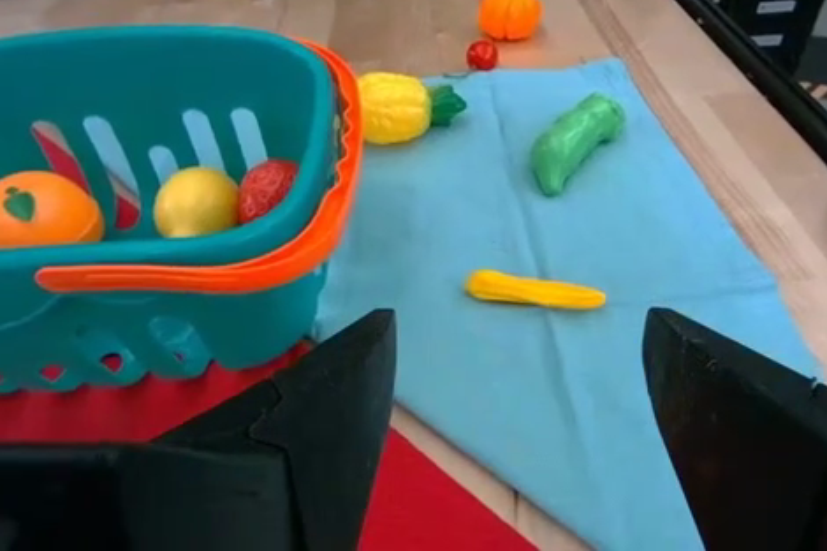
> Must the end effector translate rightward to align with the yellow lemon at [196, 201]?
No
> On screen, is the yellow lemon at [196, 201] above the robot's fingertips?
Yes.
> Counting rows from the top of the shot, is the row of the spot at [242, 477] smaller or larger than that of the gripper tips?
The row number is larger for the spot at [242, 477].
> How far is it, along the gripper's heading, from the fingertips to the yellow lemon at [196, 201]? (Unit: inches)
7.0 in more.
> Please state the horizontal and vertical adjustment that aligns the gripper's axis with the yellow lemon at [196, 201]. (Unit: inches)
You'd move 5.9 in left and 0.9 in down.
